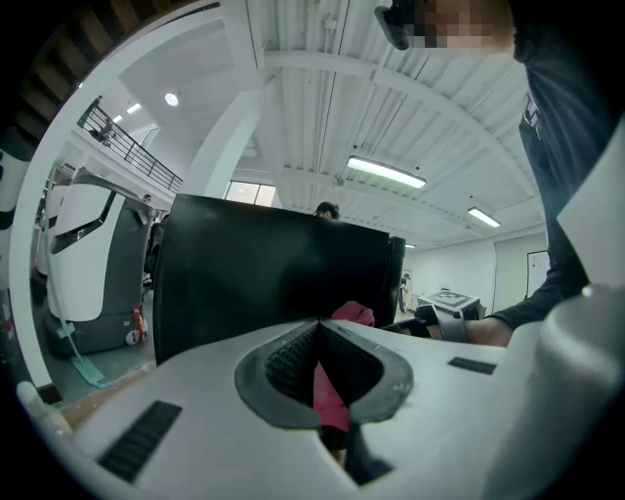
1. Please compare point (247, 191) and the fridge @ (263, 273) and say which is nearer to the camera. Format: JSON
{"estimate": "fridge @ (263, 273)"}
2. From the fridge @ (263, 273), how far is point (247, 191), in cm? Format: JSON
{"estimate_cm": 761.5}
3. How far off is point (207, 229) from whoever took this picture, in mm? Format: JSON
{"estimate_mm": 182}
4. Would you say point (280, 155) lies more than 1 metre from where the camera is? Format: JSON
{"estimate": true}
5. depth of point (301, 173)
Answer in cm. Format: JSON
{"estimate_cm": 269.2}
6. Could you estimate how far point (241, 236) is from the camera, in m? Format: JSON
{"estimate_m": 0.189}
